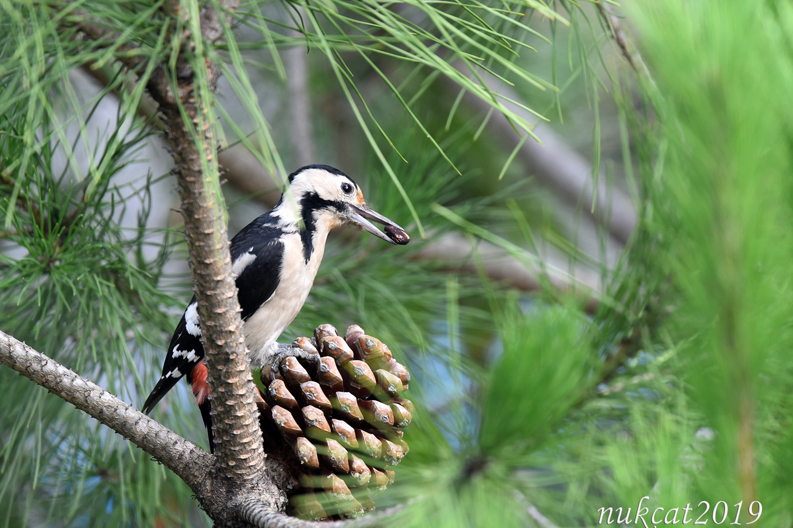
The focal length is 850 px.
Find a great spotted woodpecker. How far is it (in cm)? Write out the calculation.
Pixel: (274, 274)
Edges: (147, 412), (350, 179)
Size in pixels = √((350 - 147)² + (412 - 179)²) = 309 px
Actual size ≈ 18.0 cm
Depth = focal length × actual size / size in pixels = 850 × 18.0 / 309 = 49.5 cm
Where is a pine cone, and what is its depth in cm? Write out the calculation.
Pixel: (336, 421)
Edges: (330, 516), (350, 326)
Size in pixels = √((350 - 330)² + (516 - 326)²) = 191 px
Actual size ≈ 8.5 cm
Depth = focal length × actual size / size in pixels = 850 × 8.5 / 191 = 37.8 cm
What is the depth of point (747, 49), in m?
0.258
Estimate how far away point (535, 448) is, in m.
0.409
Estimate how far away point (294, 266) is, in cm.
49.4
